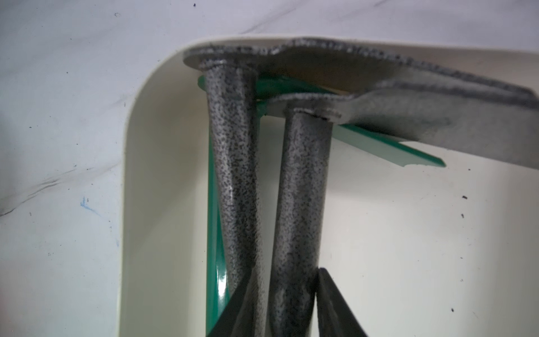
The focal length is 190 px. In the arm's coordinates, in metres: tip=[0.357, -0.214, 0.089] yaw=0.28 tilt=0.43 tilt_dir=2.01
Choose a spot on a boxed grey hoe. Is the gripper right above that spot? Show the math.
Boxed grey hoe: pixel (301, 190)
Going straight down, the gripper lands at: (283, 226)
Error right in the picture ≈ 0.011 m
Error up in the picture ≈ 0.043 m
Picture right, in the arm's axes = (cos(yaw), sin(yaw)) = (cos(0.28), sin(0.28)) = (0.961, 0.276)
Picture up, in the arm's axes = (-sin(yaw), cos(yaw)) = (-0.276, 0.961)
Move = error right × picture right + error up × picture up = 0.011 × (0.961, 0.276) + 0.043 × (-0.276, 0.961) = (-0.001, 0.044) m
New position = tip + move = (0.357, -0.214) + (-0.001, 0.044) = (0.356, -0.170) m
Distance to move = √((-0.001)² + 0.044²) = 0.044 m
Lined up (within 0.02 m)? 0.044 ≥ 0.02, so no
